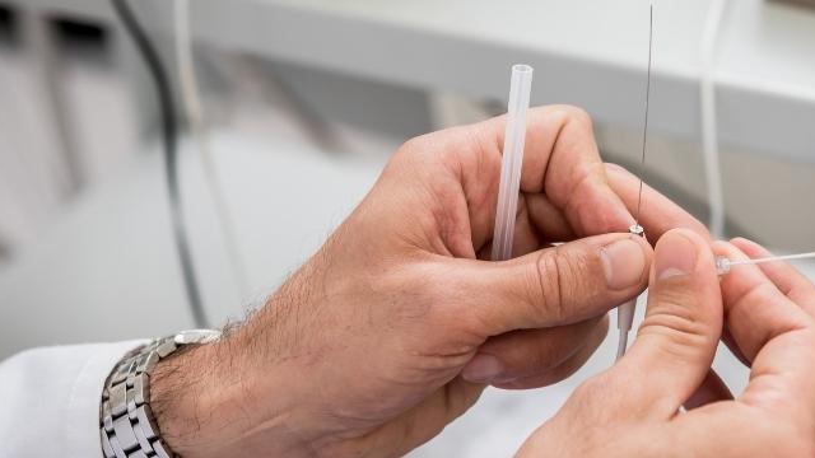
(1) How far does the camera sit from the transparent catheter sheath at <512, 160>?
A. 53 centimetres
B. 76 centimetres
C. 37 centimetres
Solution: B.
